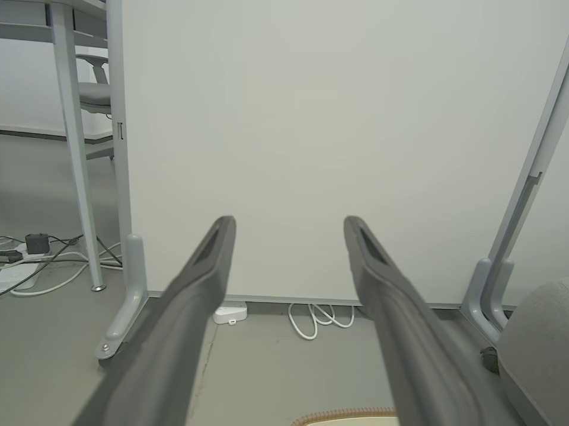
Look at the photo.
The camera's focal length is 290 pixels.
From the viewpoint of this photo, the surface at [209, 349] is 719 mm away.
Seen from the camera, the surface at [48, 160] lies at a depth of 2006 mm.
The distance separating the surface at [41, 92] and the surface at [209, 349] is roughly 2867 mm.
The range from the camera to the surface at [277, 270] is 773 mm.
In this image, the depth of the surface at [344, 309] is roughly 895 mm.
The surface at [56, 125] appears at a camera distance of 2594 mm.
